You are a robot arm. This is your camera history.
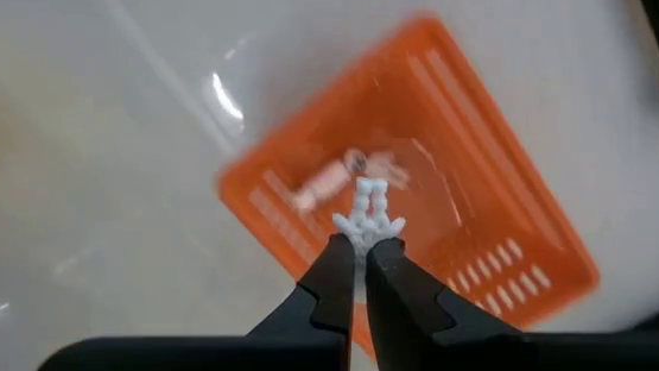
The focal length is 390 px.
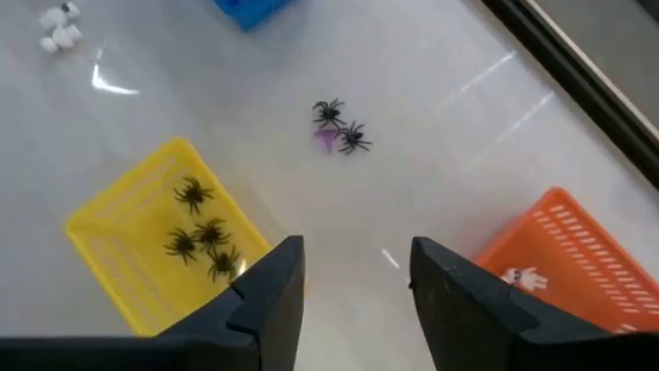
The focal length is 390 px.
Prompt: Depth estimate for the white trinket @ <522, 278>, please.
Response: 33.1 centimetres

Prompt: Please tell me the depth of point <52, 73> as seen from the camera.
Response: 36.7 centimetres

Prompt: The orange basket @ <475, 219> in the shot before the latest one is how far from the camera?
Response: 22.8 centimetres

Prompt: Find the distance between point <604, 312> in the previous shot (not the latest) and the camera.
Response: 25.7 centimetres

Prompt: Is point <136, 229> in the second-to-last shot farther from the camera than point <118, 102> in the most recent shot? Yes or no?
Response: no

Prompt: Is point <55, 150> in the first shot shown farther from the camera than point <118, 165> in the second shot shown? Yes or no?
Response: no

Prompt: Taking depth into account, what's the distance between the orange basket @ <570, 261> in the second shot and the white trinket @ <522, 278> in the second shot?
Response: 5.1 centimetres

